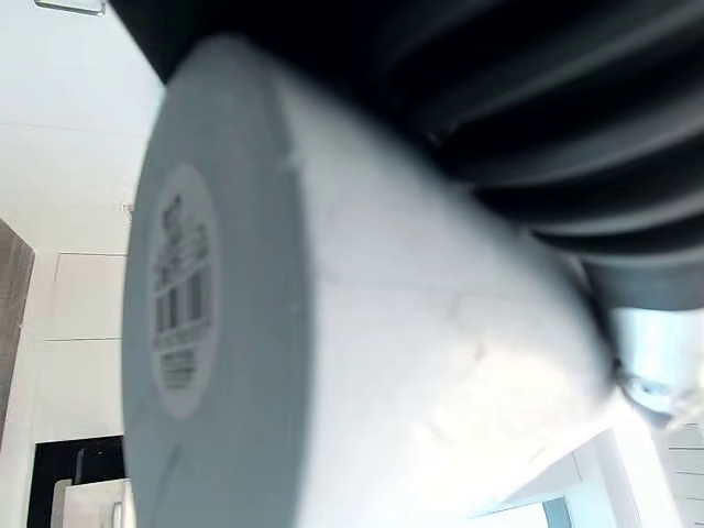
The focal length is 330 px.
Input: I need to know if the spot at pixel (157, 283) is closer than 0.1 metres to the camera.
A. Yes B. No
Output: A. Yes
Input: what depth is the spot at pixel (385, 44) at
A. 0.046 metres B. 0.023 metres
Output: A. 0.046 metres
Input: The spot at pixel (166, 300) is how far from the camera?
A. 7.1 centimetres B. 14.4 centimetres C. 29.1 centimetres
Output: A. 7.1 centimetres
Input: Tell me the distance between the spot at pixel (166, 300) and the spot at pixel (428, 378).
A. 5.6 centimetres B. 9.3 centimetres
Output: A. 5.6 centimetres
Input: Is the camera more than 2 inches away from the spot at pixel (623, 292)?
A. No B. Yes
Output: B. Yes
